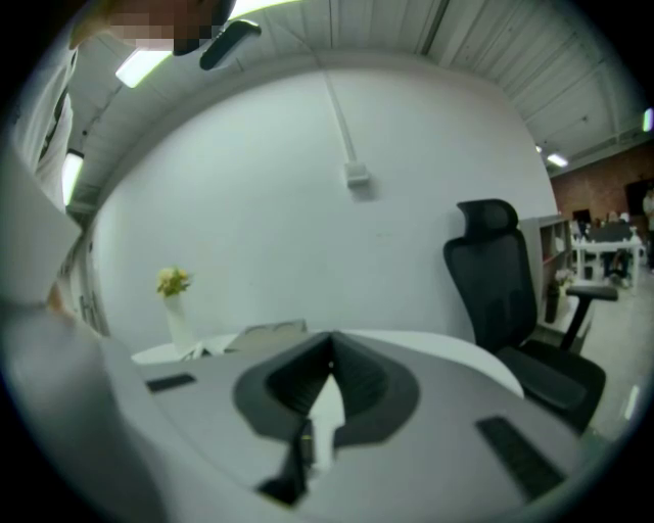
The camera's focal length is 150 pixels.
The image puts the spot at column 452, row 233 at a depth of 58 centimeters.
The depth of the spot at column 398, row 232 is 59 centimeters.
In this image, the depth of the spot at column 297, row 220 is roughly 61 centimeters.
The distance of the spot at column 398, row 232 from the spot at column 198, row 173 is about 108 centimeters.
